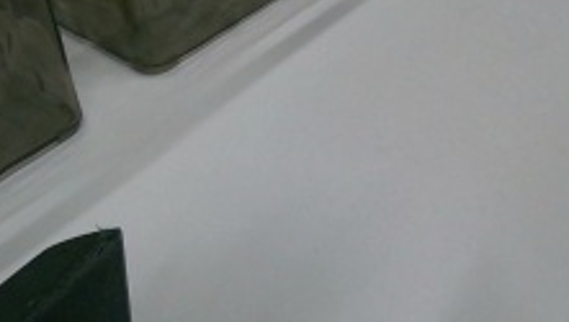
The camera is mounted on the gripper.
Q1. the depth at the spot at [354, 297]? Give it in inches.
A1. 6.2 in

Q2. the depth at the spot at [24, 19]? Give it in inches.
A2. 6.7 in

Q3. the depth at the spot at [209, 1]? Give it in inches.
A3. 9.2 in

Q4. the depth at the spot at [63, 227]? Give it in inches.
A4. 6.8 in

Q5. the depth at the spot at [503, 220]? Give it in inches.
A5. 7.0 in

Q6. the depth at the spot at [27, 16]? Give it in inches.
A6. 6.8 in

